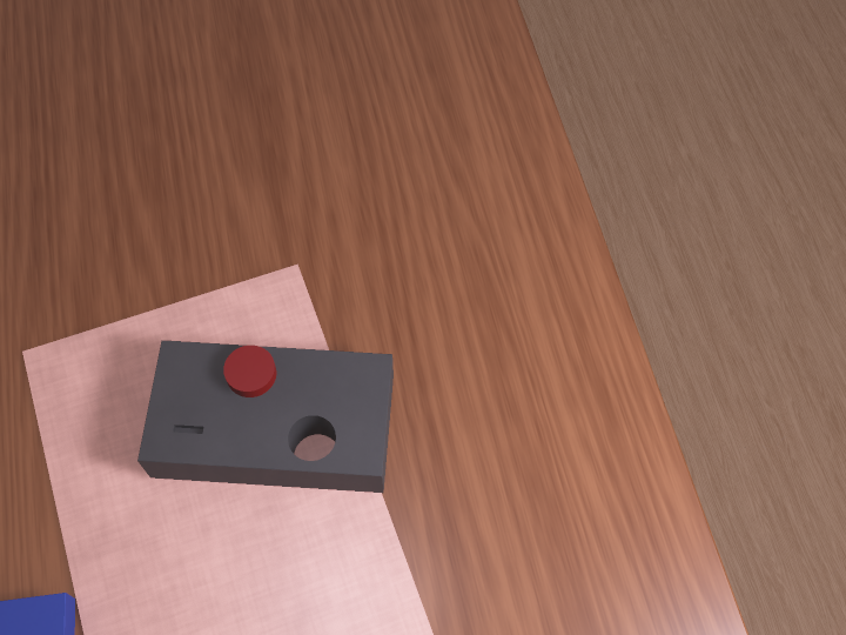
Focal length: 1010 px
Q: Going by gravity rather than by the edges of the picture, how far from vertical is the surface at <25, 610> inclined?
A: 90°
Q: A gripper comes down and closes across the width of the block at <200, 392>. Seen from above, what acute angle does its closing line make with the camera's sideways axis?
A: 87°
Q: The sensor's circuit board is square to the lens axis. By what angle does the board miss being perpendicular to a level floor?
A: 63°
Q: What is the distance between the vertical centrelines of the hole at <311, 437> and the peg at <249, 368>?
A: 77 mm
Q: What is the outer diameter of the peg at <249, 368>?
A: 42 mm
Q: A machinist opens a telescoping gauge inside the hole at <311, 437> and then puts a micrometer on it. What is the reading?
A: 39 mm
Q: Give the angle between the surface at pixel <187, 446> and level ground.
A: 0°
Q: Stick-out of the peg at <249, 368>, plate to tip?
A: 13 mm
